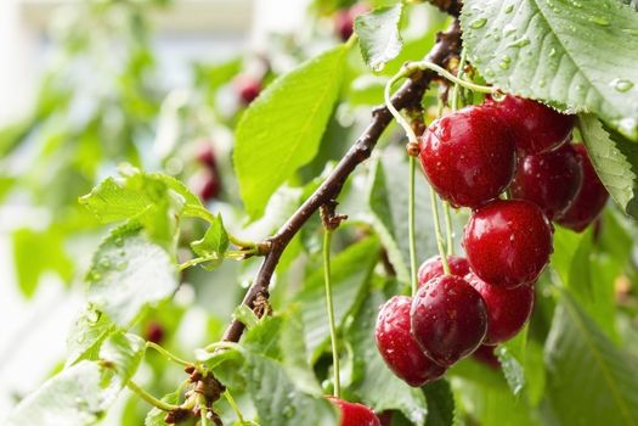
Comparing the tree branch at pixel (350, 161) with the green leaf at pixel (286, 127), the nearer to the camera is the tree branch.
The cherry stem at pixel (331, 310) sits 34.3 centimeters from the camera.
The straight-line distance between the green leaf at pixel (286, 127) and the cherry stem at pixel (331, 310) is 9.0 centimeters.
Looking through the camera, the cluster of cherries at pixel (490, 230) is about 32.8 centimeters away.
